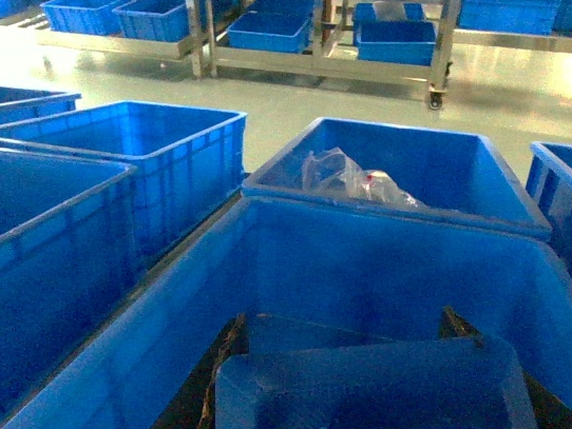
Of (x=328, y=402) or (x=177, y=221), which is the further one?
(x=177, y=221)

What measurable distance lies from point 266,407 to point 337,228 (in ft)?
1.358

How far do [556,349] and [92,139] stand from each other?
0.913 metres

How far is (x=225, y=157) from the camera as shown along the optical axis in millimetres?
879

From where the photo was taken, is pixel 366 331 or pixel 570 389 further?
pixel 366 331

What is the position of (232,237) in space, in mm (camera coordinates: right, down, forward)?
(-53, 23, 426)

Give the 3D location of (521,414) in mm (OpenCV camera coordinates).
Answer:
(34, 29, 59)

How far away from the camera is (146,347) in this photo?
287mm

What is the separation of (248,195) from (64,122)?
1.791 feet

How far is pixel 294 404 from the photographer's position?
0.059m

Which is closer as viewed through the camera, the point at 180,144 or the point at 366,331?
the point at 366,331

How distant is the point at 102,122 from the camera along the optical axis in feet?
3.136

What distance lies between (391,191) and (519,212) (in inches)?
11.31

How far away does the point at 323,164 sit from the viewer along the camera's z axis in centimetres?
74.4

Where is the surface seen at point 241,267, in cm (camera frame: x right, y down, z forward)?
(-4.8, 5.7, 45.8)

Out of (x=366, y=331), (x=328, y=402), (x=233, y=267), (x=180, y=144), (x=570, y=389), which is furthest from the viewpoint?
(x=180, y=144)

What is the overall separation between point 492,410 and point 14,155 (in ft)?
2.234

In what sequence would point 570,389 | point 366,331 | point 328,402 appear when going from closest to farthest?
point 328,402 → point 570,389 → point 366,331

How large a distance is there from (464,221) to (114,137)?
0.819m

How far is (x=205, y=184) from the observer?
0.807 metres

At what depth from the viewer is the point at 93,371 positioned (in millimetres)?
235

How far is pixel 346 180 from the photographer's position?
2.247ft

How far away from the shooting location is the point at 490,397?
0.060 m
